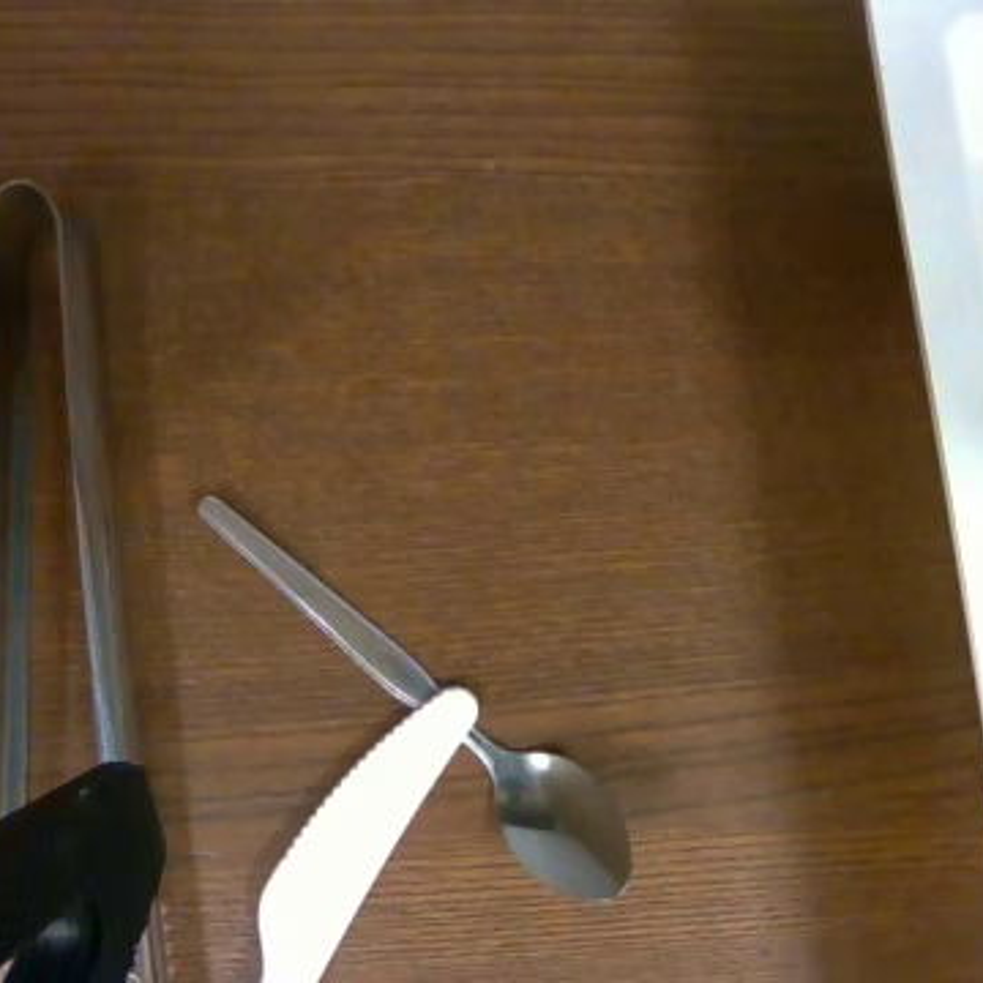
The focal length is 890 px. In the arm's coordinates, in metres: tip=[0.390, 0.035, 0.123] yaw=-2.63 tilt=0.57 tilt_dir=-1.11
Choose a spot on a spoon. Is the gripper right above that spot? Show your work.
Spoon: at (566, 831)
Going straight down, the gripper lands at: (562, 687)
Error right in the image ≈ 0.001 m
Error up in the image ≈ -0.033 m
Image right, in the arm's axes = (cos(yaw), sin(yaw)) = (cos(-2.63), sin(-2.63)) = (-0.872, -0.490)
Image up, in the arm's axes = (-sin(yaw), cos(yaw)) = (0.490, -0.872)
Move = error right · image right + error up · image up = 0.001 · (-0.872, -0.490) + (-0.033) · (0.490, -0.872) = (-0.017, 0.028) m
New position = tip + move = (0.390, 0.035) + (-0.017, 0.028) = (0.373, 0.063) m
Length of the move = √((-0.017)² + 0.028²) = 0.033 m
Lined up (within 0.02 m)? 0.033 ≥ 0.02, so no
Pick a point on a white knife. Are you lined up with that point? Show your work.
White knife: at (318, 886)
Going straight down, the gripper lands at: (562, 687)
Error right in the image ≈ -0.059 m
Error up in the image ≈ -0.048 m
Image right, in the arm's axes = (cos(yaw), sin(yaw)) = (cos(-2.63), sin(-2.63)) = (-0.872, -0.490)
Image up, in the arm's axes = (-sin(yaw), cos(yaw)) = (0.490, -0.872)
Move = error right · image right + error up · image up = -0.059 · (-0.872, -0.490) + (-0.048) · (0.490, -0.872) = (0.028, 0.071) m
New position = tip + move = (0.390, 0.035) + (0.028, 0.071) = (0.418, 0.106) m
Length of the move = √(0.028² + 0.071²) = 0.076 m
Lined up (within 0.02 m)? 0.076 ≥ 0.02, so no
